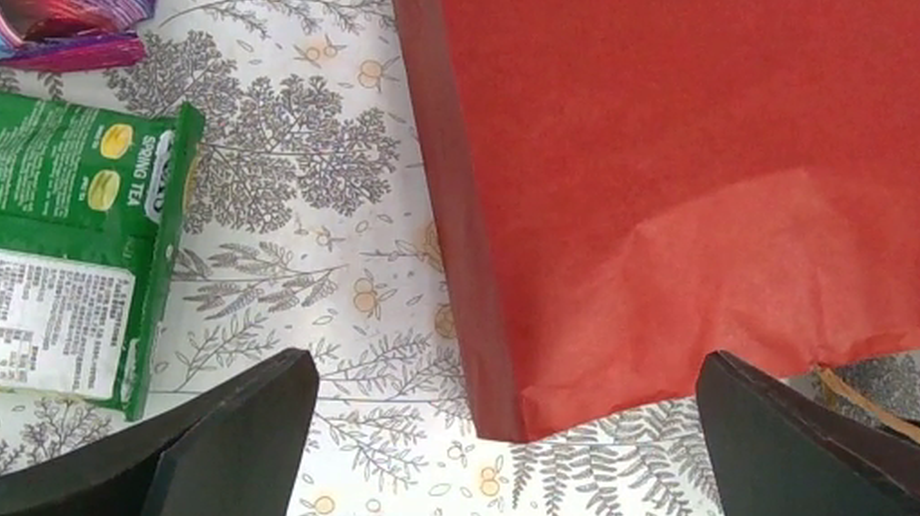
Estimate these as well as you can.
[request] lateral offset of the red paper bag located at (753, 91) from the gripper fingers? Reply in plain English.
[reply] Approximately 3.6 in right.
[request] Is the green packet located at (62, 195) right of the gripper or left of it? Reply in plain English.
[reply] The answer is left.
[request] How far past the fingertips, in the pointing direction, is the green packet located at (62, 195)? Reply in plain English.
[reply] Close to 5.4 in.
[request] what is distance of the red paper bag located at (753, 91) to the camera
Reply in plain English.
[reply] The camera is 10.4 in from the red paper bag located at (753, 91).
